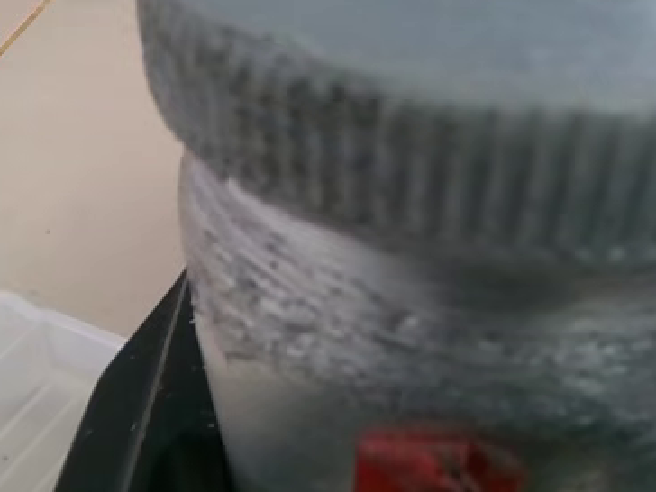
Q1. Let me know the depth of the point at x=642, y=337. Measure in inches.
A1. 2.3

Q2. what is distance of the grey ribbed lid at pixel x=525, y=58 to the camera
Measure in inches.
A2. 1.9

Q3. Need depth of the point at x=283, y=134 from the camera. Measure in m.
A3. 0.051

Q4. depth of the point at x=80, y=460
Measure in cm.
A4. 6.3

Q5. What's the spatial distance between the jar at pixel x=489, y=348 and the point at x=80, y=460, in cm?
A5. 3.6

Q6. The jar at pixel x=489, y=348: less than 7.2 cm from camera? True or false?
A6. True

